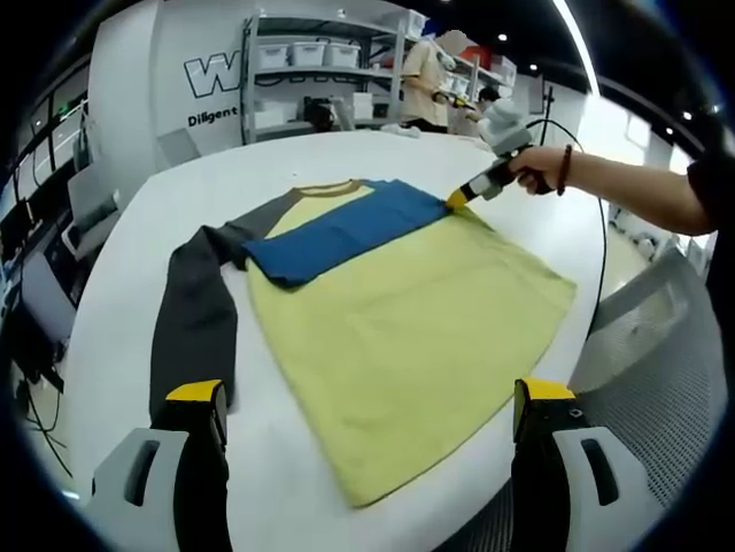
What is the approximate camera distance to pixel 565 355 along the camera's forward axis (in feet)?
0.619

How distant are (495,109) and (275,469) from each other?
0.438 meters

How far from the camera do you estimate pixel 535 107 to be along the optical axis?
55.05 inches

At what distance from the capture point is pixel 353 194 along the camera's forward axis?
41.5 cm

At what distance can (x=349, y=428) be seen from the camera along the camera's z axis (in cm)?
14.1

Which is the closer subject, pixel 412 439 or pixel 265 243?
pixel 412 439

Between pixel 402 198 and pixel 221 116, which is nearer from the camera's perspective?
pixel 402 198

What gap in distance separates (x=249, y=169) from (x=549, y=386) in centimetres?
70.1

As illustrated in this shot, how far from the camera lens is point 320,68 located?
149.7cm

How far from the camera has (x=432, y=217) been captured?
14.51 inches

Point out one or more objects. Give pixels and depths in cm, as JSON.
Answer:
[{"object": "garment", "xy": [391, 311], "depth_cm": 22.3}, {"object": "smooth white counter", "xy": [287, 173], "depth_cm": 51.4}, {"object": "shelves", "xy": [333, 69], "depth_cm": 156.2}]

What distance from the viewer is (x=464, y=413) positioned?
0.152 metres

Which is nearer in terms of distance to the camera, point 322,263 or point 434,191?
point 322,263

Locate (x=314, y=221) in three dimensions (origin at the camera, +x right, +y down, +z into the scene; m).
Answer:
(-0.083, -0.077, 0.331)

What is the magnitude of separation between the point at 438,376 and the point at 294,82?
293.3 cm

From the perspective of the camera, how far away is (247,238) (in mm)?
284

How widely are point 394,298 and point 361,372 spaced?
8.5 cm

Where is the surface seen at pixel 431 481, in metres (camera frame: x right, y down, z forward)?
(0.038, 0.134, 0.114)
